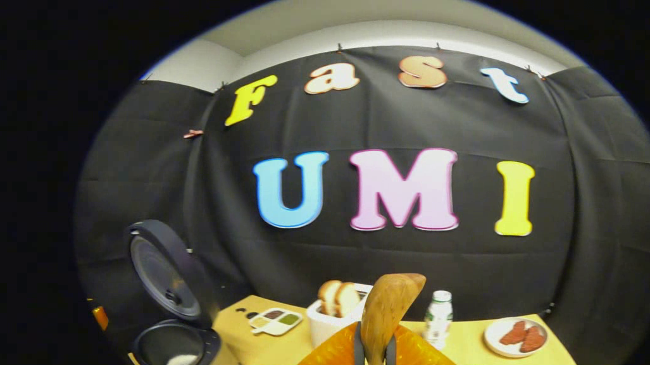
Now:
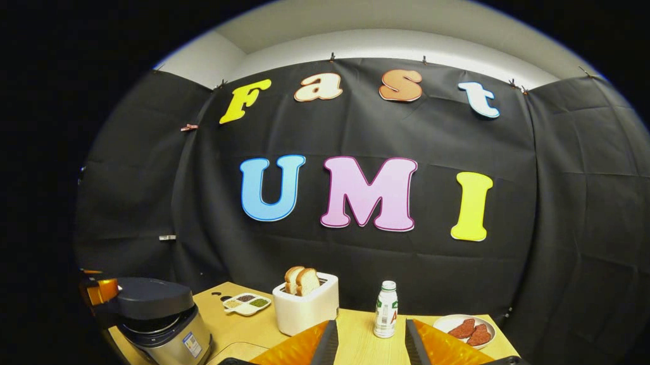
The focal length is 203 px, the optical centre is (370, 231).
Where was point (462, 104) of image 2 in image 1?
[490, 90]
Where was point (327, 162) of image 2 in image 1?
[353, 158]
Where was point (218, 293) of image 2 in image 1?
[242, 309]
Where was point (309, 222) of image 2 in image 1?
[339, 226]
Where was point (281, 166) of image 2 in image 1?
[301, 165]
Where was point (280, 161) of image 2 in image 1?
[299, 160]
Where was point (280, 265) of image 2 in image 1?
[309, 275]
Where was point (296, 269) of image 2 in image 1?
[331, 285]
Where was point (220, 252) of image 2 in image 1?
[241, 265]
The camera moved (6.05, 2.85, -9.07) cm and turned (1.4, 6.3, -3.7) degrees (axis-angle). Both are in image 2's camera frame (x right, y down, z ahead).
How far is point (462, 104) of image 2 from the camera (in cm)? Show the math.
Same point in image 1: (490, 90)
Lens distortion: too large to triangulate
Estimated depth ≈ 73.6 cm
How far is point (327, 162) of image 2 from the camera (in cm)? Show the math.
Same point in image 1: (353, 158)
Lens distortion: too large to triangulate
Estimated depth ≈ 78.7 cm
